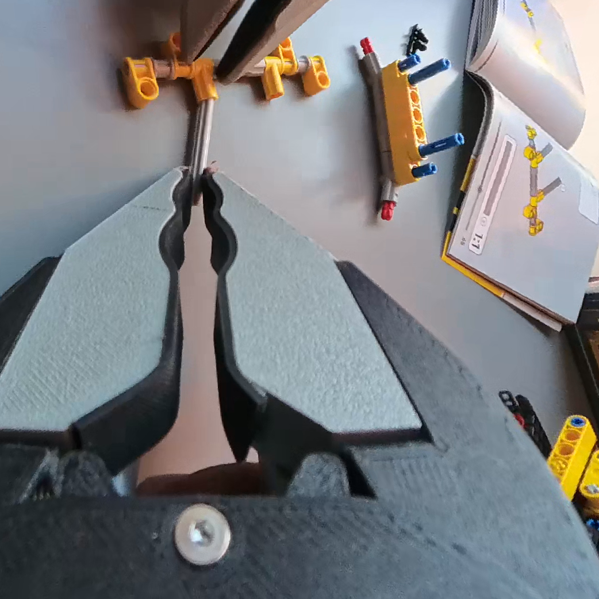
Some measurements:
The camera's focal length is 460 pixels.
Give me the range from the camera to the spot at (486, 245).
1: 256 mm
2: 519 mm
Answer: 1: 256 mm
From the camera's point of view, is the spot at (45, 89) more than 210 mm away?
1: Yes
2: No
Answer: 2: No
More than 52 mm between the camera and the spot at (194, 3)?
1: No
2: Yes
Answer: 2: Yes
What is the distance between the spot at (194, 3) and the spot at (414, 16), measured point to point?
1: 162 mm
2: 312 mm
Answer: 1: 162 mm
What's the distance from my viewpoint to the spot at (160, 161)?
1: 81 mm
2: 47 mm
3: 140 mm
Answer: 3: 140 mm
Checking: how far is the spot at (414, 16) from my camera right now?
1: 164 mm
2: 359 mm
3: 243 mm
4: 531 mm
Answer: 3: 243 mm
